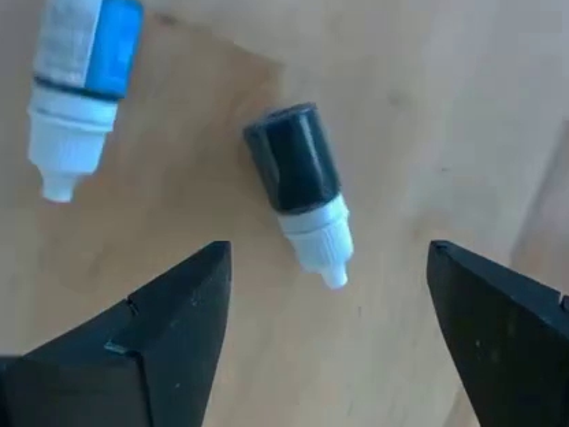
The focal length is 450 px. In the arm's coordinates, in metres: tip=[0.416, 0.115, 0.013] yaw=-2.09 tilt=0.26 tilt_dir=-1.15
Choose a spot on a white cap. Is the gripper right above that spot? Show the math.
White cap: pixel (318, 236)
Going straight down, the gripper lands at: (337, 260)
Offset right in the picture ≈ -0.006 m
Offset up in the picture ≈ 0.006 m
Picture right, in the arm's axes = (cos(yaw), sin(yaw)) = (cos(-2.09), sin(-2.09)) = (-0.496, -0.868)
Picture up, in the arm's axes = (-sin(yaw), cos(yaw)) = (0.868, -0.496)
Move = offset right × picture right + offset up × picture up = -0.006 × (-0.496, -0.868) + 0.006 × (0.868, -0.496) = (0.008, 0.002) m
Target = tip + move = (0.416, 0.115) + (0.008, 0.002) = (0.424, 0.117) m
Distance to move = √(0.008² + 0.002²) = 0.008 m
Lined up (within 0.02 m)? 0.008 < 0.02, so yes
